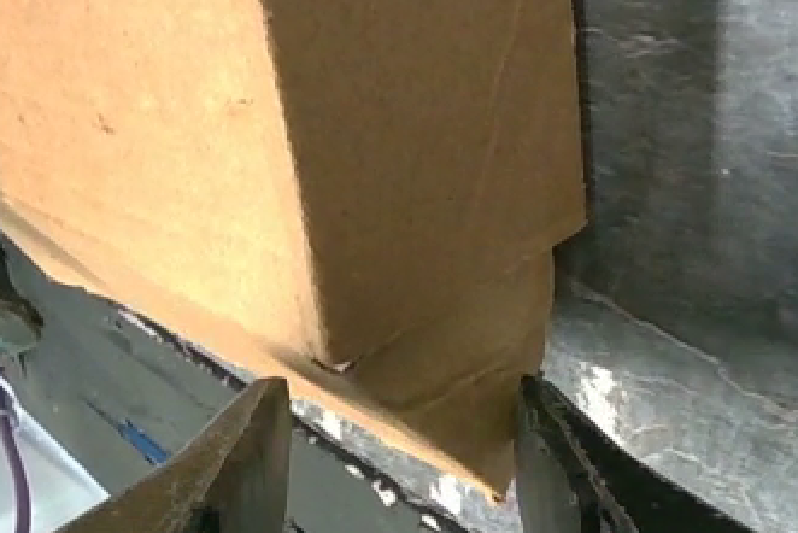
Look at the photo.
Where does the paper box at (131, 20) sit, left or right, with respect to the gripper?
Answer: left
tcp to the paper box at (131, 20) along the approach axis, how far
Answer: 2.2 cm
